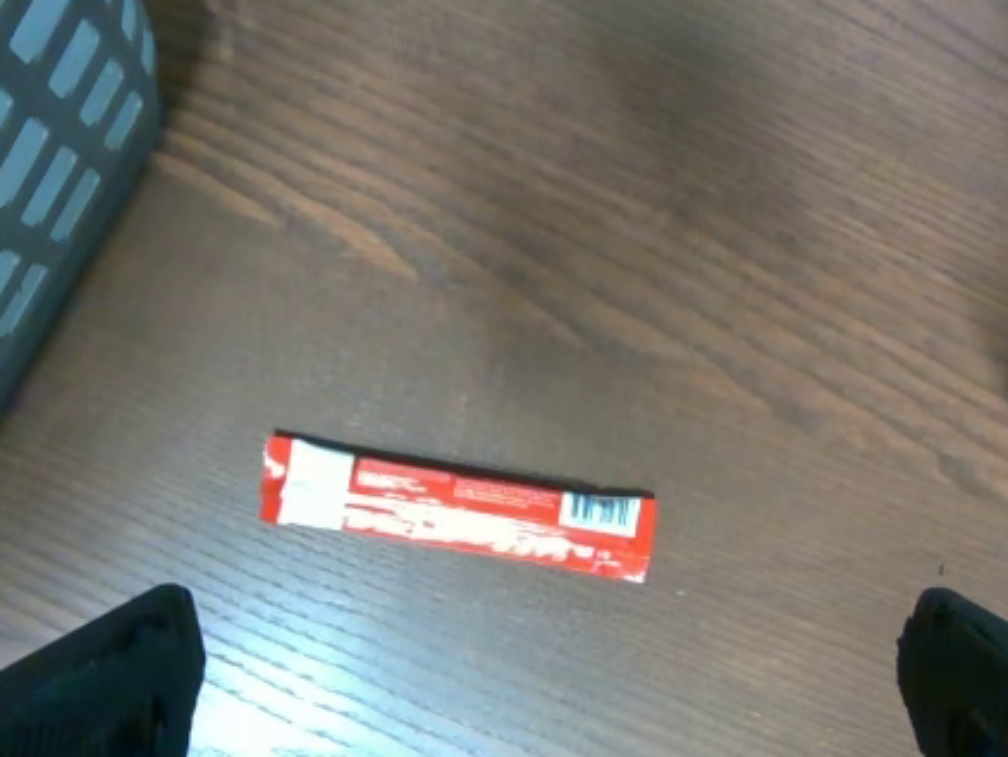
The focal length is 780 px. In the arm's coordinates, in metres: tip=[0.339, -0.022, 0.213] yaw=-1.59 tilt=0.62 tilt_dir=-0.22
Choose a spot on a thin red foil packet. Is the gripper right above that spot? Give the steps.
Thin red foil packet: pixel (452, 507)
Going straight down, the gripper lands at: (461, 523)
Error right in the image ~ -0.004 m
Error up in the image ~ 0.007 m
Image right, in the arm's axes = (cos(yaw), sin(yaw)) = (cos(-1.59), sin(-1.59)) = (-0.019, -1.000)
Image up, in the arm's axes = (-sin(yaw), cos(yaw)) = (1.000, -0.019)
Move = error right * image right + error up * image up = -0.004 * (-0.019, -1.000) + 0.007 * (1.000, -0.019) = (0.007, 0.004) m
Target = tip + move = (0.339, -0.022) + (0.007, 0.004) = (0.346, -0.018) m
Length of the move = sqrt(0.007**2 + 0.004**2) = 0.008 m
Lined up (within 0.02 m)? 0.008 < 0.02, so yes
